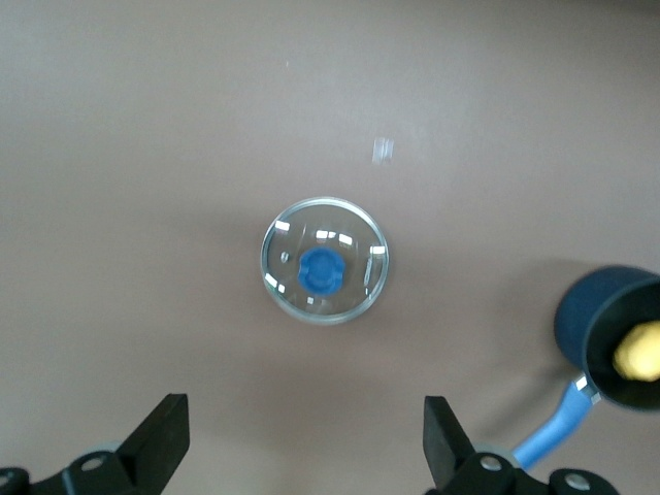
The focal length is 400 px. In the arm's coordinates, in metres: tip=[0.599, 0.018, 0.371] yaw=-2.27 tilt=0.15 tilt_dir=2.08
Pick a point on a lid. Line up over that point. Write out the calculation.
Lid: at (325, 261)
Where the gripper would land: (340, 233)
Error right in the picture ≈ -0.018 m
Error up in the picture ≈ -0.024 m
Picture right, in the arm's axes = (cos(yaw), sin(yaw)) = (cos(-2.27), sin(-2.27)) = (-0.644, -0.765)
Picture up, in the arm's axes = (-sin(yaw), cos(yaw)) = (0.765, -0.644)
Move = error right × picture right + error up × picture up = -0.018 × (-0.644, -0.765) + (-0.024) × (0.765, -0.644) = (-0.007, 0.029) m
New position = tip + move = (0.599, 0.018) + (-0.007, 0.029) = (0.592, 0.047) m
Distance to move = √((-0.007)² + 0.029²) = 0.030 m
Lined up to begin with (within 0.02 m)? 0.030 ≥ 0.02, so no
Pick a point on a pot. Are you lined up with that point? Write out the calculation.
Pot: at (587, 323)
Where the gripper would land: (340, 233)
Error right in the picture ≈ 0.290 m
Error up in the picture ≈ -0.095 m
Picture right, in the arm's axes = (cos(yaw), sin(yaw)) = (cos(-2.27), sin(-2.27)) = (-0.644, -0.765)
Picture up, in the arm's axes = (-sin(yaw), cos(yaw)) = (0.765, -0.644)
Move = error right × picture right + error up × picture up = 0.290 × (-0.644, -0.765) + (-0.095) × (0.765, -0.644) = (-0.259, -0.161) m
New position = tip + move = (0.599, 0.018) + (-0.259, -0.161) = (0.340, -0.143) m
Distance to move = √((-0.259)² + (-0.161)²) = 0.305 m
Lined up (within 0.02 m)? 0.305 ≥ 0.02, so no
